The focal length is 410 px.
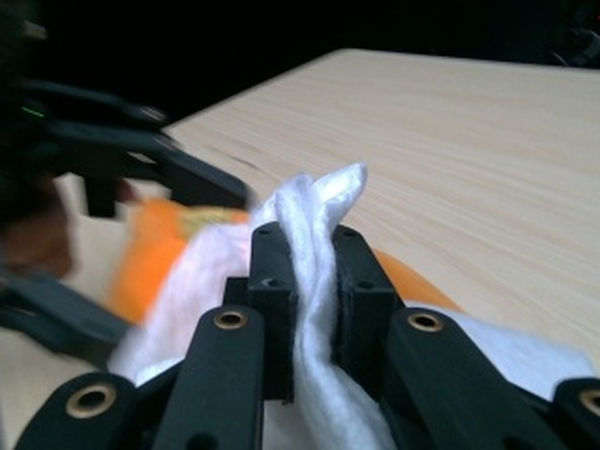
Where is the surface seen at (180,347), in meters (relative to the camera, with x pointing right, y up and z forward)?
(-0.029, -0.029, 0.095)

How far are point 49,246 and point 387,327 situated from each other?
6.17 inches

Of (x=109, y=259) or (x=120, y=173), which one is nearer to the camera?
(x=120, y=173)

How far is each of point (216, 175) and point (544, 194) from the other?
25.0cm

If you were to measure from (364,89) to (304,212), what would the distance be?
0.46 metres

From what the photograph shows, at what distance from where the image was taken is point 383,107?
47.1cm

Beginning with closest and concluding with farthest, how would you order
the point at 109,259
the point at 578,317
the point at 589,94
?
the point at 578,317, the point at 109,259, the point at 589,94

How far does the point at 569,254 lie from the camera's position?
25.6 cm

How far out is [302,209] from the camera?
0.348 feet

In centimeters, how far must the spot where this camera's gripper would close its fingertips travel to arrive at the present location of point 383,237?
18.9

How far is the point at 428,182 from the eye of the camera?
338 mm

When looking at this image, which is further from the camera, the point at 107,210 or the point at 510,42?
the point at 510,42

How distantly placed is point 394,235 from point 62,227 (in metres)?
0.21

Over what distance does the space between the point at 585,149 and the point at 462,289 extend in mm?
190

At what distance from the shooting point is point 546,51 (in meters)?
1.56

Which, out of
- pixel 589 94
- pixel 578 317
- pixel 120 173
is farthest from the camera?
pixel 589 94

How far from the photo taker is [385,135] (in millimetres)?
415

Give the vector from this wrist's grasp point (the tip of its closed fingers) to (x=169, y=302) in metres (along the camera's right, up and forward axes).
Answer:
(-0.031, -0.013, -0.011)

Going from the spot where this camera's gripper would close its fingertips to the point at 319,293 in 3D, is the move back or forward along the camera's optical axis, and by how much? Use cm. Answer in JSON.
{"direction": "back", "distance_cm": 2.8}

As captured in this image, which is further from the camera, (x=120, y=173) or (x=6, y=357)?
(x=6, y=357)

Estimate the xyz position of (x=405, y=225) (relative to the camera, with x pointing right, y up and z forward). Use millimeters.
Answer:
(75, -1, 299)

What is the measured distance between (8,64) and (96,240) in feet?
0.73

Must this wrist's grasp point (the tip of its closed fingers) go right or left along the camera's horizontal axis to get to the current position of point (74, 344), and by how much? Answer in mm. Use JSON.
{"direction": "left", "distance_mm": 61}

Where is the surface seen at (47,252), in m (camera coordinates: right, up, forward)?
(-0.112, -0.012, 0.170)

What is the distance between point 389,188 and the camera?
13.37 inches

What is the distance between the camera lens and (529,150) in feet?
1.16

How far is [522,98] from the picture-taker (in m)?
0.43
